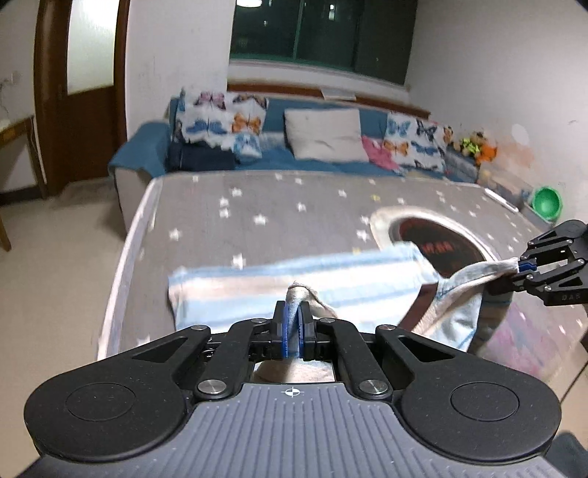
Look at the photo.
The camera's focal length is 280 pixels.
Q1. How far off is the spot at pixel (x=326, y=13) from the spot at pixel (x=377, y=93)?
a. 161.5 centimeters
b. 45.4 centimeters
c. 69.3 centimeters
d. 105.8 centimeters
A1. d

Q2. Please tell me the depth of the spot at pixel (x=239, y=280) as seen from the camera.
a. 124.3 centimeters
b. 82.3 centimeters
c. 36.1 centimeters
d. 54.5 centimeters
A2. c

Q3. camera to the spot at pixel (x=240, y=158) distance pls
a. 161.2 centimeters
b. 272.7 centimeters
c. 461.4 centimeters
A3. a

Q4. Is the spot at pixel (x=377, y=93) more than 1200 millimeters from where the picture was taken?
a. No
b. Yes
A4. b

